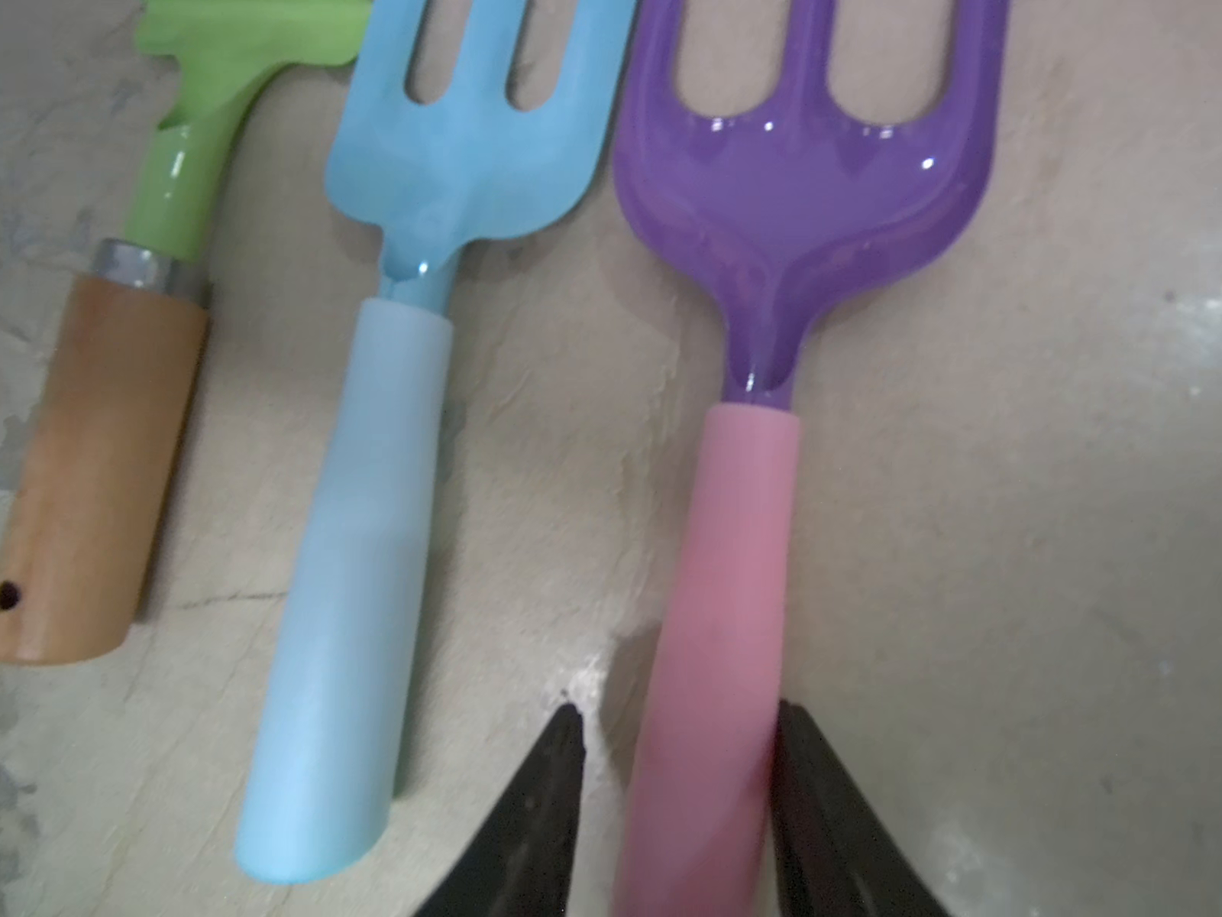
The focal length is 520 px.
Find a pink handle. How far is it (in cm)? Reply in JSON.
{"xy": [705, 746], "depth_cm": 8.0}
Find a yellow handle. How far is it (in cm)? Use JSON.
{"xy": [88, 594], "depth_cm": 11.4}
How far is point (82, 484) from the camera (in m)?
0.113
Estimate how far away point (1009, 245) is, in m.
0.099
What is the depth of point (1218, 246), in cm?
9.2
